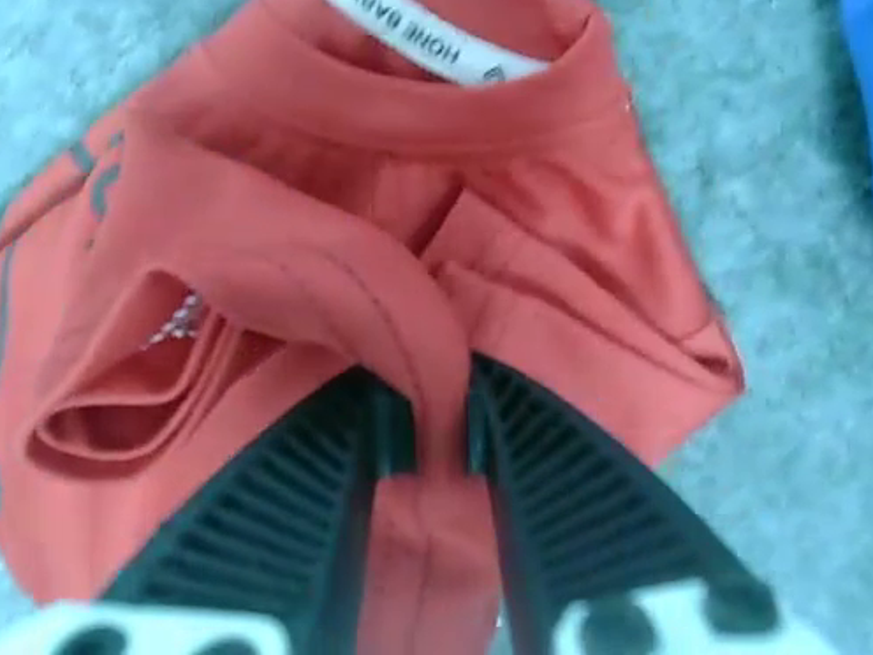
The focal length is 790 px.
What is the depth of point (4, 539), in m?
0.164
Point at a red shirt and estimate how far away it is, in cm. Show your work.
Position in the image: (521, 180)
Edges: (57, 598), (626, 83)
Apparent size = √((626 - 57)² + (598 - 83)²) = 767 px
Physical size ≈ 15.3 cm
Depth = focal length · physical size / apparent size = 790 · 15.3 / 767 = 15.8 cm
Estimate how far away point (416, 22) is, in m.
0.156
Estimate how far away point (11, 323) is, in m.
0.163
